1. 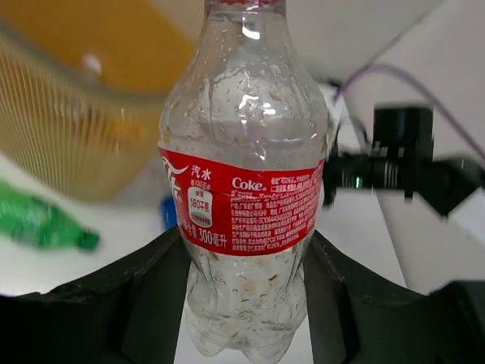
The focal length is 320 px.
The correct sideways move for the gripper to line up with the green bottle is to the left.
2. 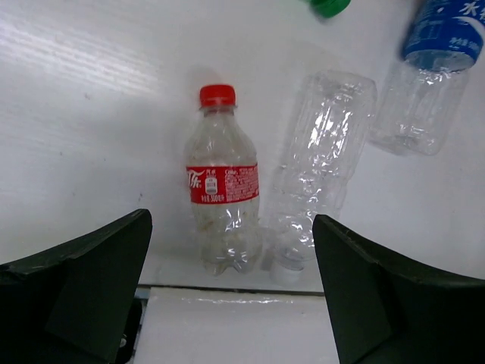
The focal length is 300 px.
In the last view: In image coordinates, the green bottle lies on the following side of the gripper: right.
